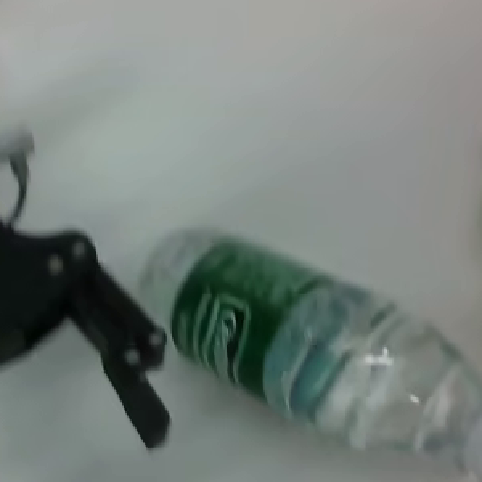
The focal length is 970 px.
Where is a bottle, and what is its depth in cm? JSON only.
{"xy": [323, 360], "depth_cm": 36.3}
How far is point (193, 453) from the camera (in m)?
0.42
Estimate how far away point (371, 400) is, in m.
0.36
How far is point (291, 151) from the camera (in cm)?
52.5
